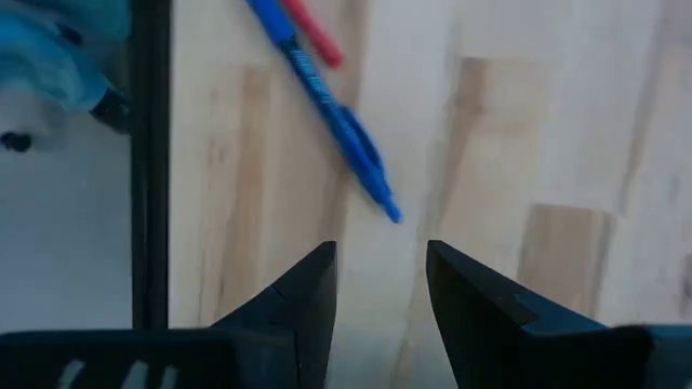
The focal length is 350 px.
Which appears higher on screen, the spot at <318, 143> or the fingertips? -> the spot at <318, 143>
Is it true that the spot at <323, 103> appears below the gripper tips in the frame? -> no
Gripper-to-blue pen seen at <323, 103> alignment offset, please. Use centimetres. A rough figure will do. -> 2 cm left, 4 cm up
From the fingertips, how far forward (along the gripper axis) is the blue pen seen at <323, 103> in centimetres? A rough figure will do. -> 7 cm
